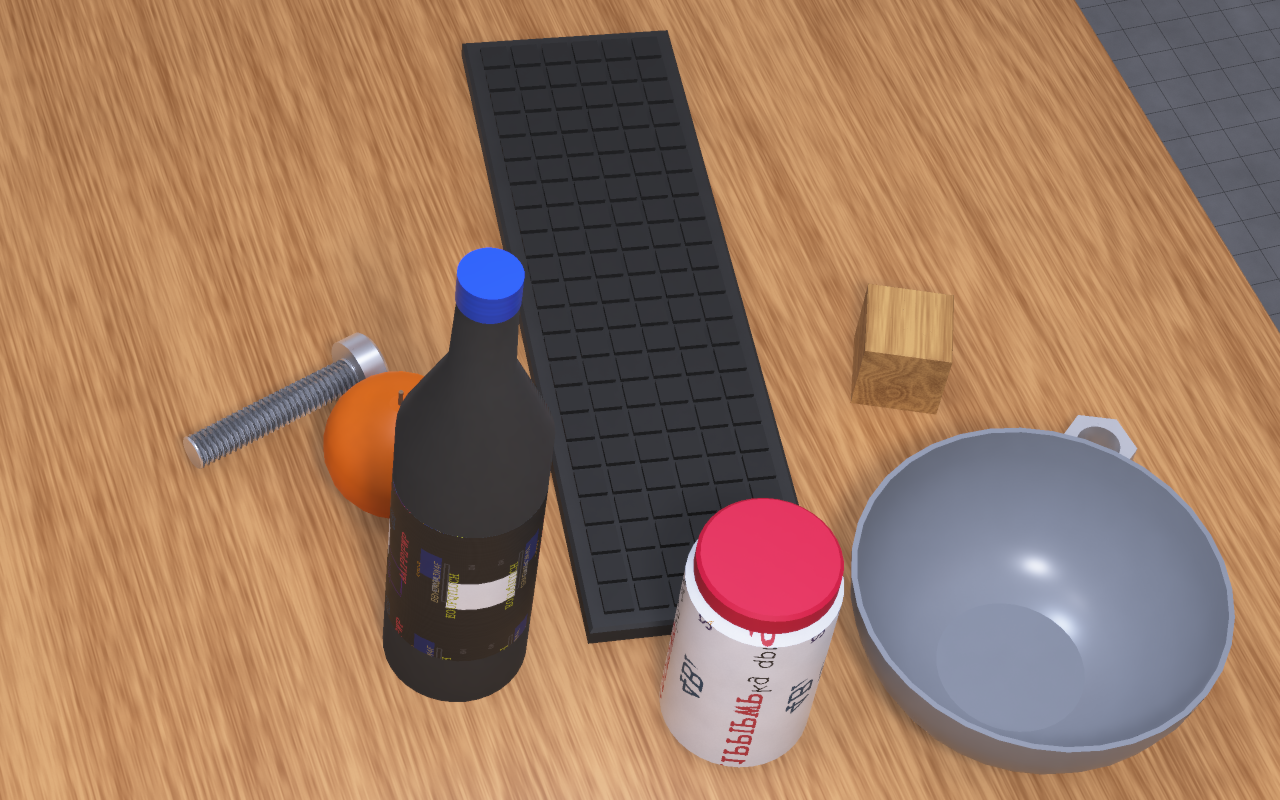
Check whether the width of the jar is under 0.6 feet.

yes

Looking at this photo, what's the depth of the jar?

4.4 feet

Report the point-to-point distance between the bowl at (1038, 600) and the jar at (751, 632).

0.8 feet

